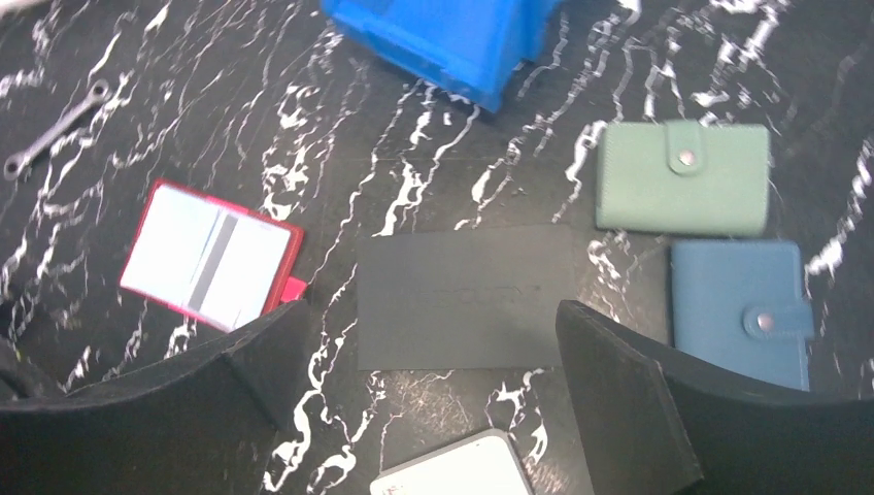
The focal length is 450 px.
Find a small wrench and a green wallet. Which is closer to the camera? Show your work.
Small wrench: pixel (20, 162), depth ≈ 44.3 cm
Green wallet: pixel (681, 169), depth ≈ 30.3 cm
Comparison: 30.3 < 44.3
Answer: green wallet
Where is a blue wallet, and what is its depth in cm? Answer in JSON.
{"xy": [741, 308], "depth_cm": 28.7}
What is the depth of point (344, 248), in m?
0.369
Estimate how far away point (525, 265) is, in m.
0.314
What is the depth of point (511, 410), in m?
0.327
